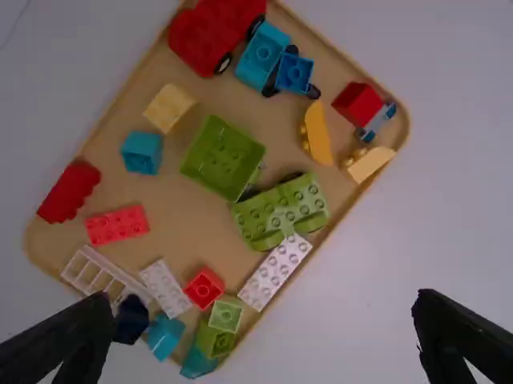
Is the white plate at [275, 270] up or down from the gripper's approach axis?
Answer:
Move down.
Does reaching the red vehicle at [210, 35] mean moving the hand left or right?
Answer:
Left for the red vehicle at [210, 35].
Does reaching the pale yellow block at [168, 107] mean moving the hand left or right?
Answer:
Left for the pale yellow block at [168, 107].
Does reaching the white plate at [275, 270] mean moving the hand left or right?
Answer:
Right for the white plate at [275, 270].
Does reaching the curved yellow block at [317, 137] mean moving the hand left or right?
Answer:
Right for the curved yellow block at [317, 137].
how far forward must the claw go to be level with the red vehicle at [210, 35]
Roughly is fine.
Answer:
Roughly 0.26 meters ahead of the tips.
